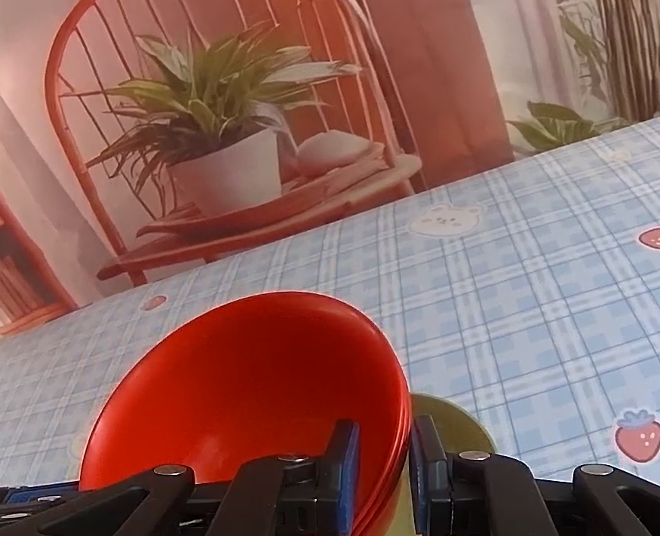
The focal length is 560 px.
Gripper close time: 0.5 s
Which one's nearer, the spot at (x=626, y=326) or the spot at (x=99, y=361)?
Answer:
The spot at (x=626, y=326).
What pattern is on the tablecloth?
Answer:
Plaid
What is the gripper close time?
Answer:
0.5 s
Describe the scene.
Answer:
Black gripper jaws are at the rim of a tilted bowl, with a rounded olive-yellow object partly hidden behind it. They are over a light blue and white cloth decorated with small pictures. Behind is a backdrop showing a leafy plant in a white pot on a chair.
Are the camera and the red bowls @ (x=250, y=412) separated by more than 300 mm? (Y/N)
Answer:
N.
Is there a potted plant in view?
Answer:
Yes, on the chair.
